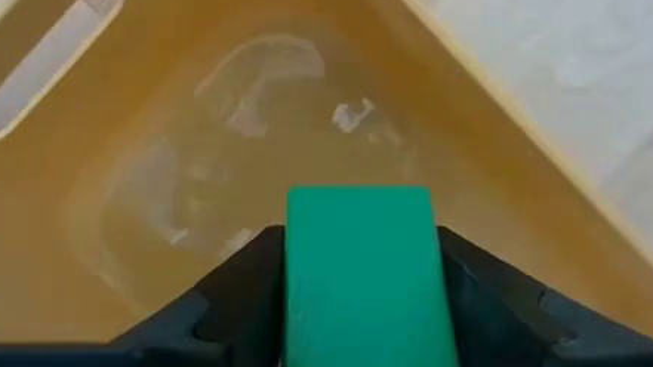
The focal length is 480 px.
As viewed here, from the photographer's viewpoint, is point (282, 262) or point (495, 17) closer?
point (282, 262)

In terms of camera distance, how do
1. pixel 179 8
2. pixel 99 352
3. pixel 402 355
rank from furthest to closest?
pixel 179 8 > pixel 402 355 > pixel 99 352

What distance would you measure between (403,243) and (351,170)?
0.079 metres

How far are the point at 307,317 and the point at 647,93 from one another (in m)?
0.165

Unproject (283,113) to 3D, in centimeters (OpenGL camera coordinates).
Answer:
(-1.5, 2.5, -16.6)

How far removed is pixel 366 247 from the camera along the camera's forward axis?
0.093 m

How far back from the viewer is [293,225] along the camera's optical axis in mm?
93

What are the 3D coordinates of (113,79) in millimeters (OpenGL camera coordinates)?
(-64, 31, -142)

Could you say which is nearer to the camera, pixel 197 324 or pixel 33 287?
pixel 197 324

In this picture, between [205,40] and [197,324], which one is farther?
[205,40]

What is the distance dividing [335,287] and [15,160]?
0.107 m

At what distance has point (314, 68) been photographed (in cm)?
16.5

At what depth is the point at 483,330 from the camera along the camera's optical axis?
7.8 centimetres

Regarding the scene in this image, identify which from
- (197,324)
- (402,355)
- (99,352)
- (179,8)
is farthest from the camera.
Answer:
(179,8)

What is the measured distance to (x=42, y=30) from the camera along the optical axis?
0.099 m

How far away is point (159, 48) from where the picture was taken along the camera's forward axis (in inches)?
5.66

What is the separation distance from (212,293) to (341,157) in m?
0.104

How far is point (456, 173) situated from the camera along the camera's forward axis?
176 millimetres

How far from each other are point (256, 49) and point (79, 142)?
0.066 meters

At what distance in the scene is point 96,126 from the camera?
0.495ft

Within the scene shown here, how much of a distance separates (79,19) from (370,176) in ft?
0.374

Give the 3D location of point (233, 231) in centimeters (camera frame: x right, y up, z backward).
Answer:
(-3.3, -1.7, -17.2)

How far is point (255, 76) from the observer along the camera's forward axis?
0.164m
